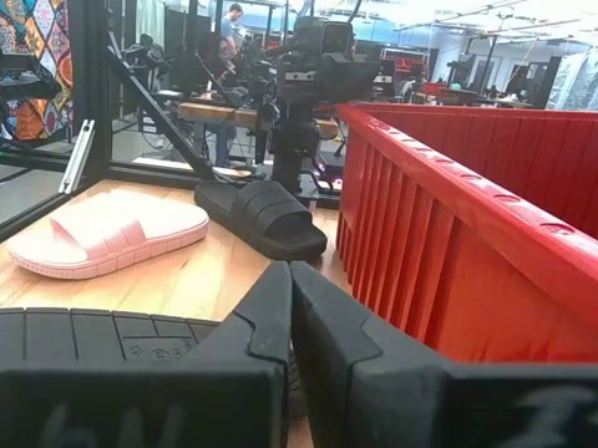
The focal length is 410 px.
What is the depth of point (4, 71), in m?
0.80
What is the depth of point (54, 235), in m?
0.47
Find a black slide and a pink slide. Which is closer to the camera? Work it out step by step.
Black slide: at (259, 212), depth ≈ 56.0 cm
Pink slide: at (127, 225), depth ≈ 47.4 cm
Comparison: 47.4 < 56.0
Answer: pink slide
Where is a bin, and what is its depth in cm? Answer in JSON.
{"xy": [484, 188], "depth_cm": 17.5}
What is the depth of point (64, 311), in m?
0.27
